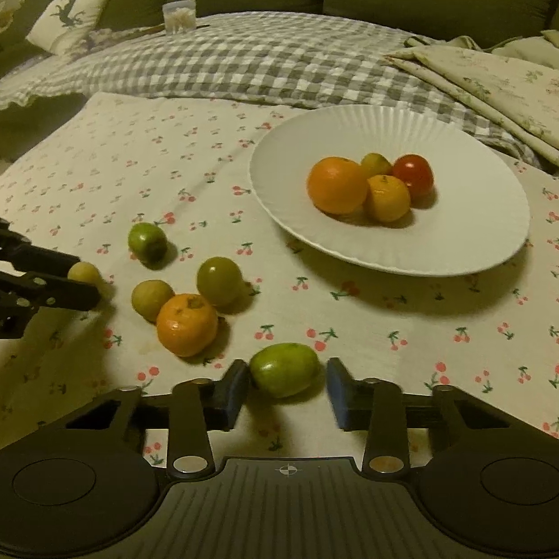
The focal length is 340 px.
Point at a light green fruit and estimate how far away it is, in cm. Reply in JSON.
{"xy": [285, 369], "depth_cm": 13.7}
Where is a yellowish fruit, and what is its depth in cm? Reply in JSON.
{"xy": [151, 299], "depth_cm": 18.3}
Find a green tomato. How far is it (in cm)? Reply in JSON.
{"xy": [219, 280], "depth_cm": 18.5}
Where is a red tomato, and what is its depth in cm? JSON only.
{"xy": [413, 174], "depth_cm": 22.7}
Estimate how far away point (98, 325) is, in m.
0.19
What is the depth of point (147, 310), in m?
0.18
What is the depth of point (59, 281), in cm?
15.4
